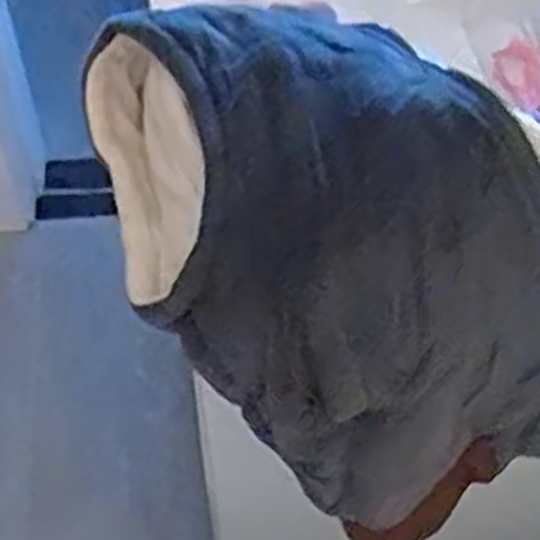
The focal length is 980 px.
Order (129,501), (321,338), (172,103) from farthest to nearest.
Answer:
1. (129,501)
2. (172,103)
3. (321,338)

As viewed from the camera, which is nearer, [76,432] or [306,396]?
[306,396]

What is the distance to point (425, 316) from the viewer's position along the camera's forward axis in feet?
1.605

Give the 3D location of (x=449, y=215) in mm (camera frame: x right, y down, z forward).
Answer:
(90, -27, 490)

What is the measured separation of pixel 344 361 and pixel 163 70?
0.613 ft

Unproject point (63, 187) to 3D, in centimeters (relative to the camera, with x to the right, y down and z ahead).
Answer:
(-26.2, -10.4, 129.0)

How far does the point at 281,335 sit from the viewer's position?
0.482 meters

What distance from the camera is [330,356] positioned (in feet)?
1.576

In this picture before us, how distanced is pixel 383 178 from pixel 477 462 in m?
0.169

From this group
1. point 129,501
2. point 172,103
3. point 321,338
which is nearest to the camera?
point 321,338

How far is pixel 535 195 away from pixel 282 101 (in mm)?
140

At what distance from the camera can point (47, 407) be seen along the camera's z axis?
3.568 feet

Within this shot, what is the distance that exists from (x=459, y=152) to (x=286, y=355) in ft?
0.443

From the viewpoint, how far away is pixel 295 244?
0.488m

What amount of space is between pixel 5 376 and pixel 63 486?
6.11 inches

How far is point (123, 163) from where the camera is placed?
1.851 feet

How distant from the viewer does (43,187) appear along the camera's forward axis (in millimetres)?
1292

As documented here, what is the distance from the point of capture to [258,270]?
483 millimetres

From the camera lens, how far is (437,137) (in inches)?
19.75

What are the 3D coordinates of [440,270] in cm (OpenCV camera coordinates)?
(8.5, 0.0, 48.7)

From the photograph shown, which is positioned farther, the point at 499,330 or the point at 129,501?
the point at 129,501

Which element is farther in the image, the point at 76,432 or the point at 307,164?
the point at 76,432

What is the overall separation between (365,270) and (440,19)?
33.9cm
